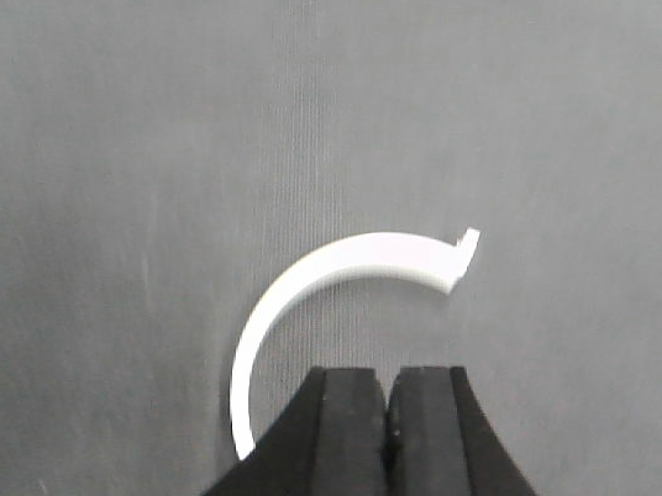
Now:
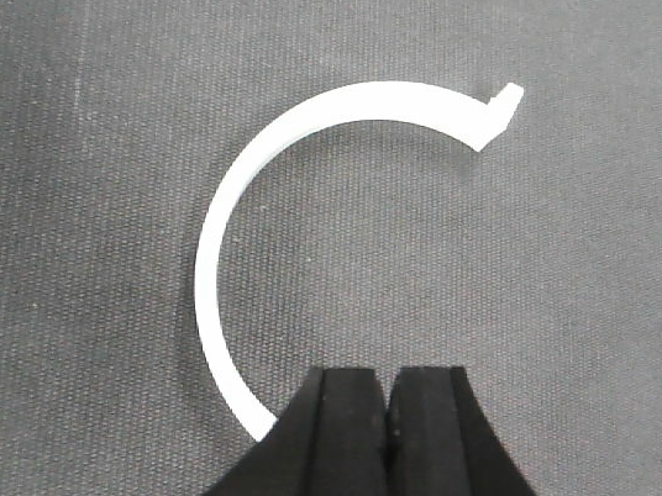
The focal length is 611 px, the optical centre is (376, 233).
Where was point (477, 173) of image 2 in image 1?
[449, 309]
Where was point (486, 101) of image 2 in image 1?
[453, 243]
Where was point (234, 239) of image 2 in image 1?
[260, 366]
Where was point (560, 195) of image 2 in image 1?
[521, 317]
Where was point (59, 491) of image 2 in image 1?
out of view
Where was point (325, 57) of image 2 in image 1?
[326, 225]
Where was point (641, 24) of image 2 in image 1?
[571, 183]
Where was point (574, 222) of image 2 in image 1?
[536, 339]
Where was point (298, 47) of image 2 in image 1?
[305, 220]
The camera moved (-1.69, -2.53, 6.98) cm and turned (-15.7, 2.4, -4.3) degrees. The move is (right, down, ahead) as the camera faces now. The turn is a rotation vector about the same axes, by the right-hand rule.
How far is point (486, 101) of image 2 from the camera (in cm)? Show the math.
Match in image 1: (453, 243)
Lens distortion: small
Without the rotation = (453, 243) rotated by (15.7, -2.4, 4.3) degrees = (435, 78)
Shift in x = 435 - 486 = -51 px
Pixels from centre = 435 - 376 = 59 px
Depth = (focal length · move right - pixels from centre · move ahead) / shift = (611 · (-1.69) - 59 · 6.98) / (-51) = (-1032.59 - 411.82) / (-51) = -1444.41 / (-51) = 28.3 cm
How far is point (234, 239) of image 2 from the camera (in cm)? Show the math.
Match in image 1: (260, 366)
Lens distortion: small
Without the rotation = (260, 366) rotated by (15.7, -2.4, 4.3) degrees = (232, 187)
Shift in y = 187 - 239 = -52 px
Pixels from centre = 187 - 233 = -46 px
Depth = (focal length · move down - pixels from centre · move ahead) / shift = (611 · (-2.53) - (-46) · 6.98) / (-52) = (-1545.83 - (-321.08)) / (-52) = -1224.75 / (-52) = 23.6 cm
